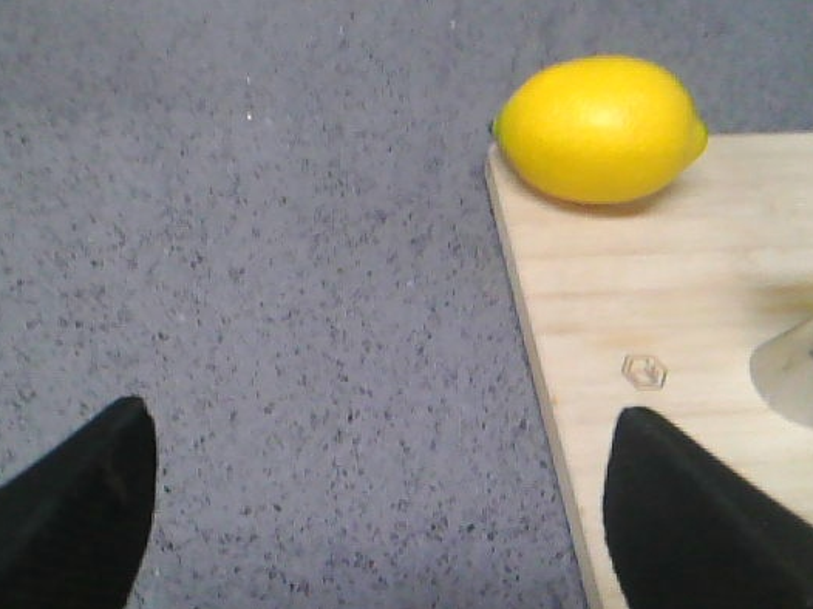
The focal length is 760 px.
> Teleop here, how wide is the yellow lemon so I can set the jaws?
7.6 cm
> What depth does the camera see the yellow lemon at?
31.5 cm
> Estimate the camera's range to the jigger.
28.5 cm
